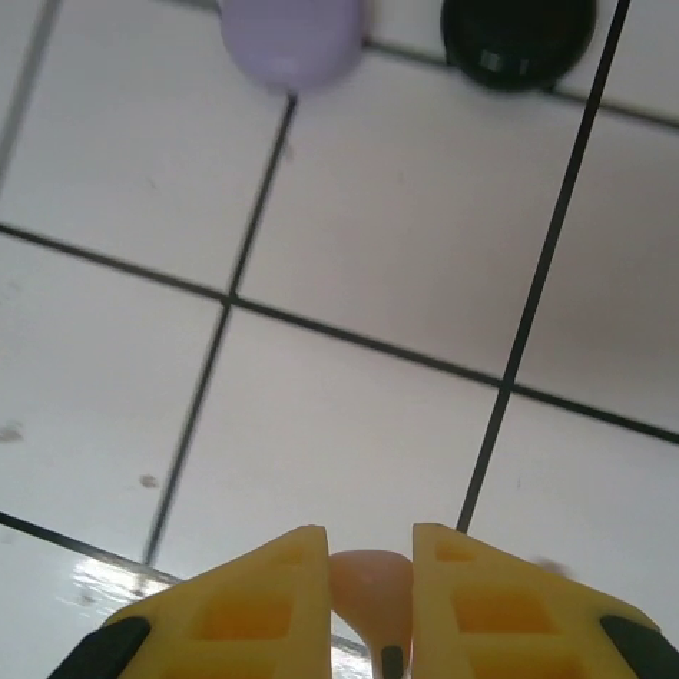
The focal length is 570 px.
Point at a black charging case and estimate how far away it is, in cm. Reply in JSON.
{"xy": [517, 35], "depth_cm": 17.5}
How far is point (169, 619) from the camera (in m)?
0.06
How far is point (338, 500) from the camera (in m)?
0.19
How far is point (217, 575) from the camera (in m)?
0.07
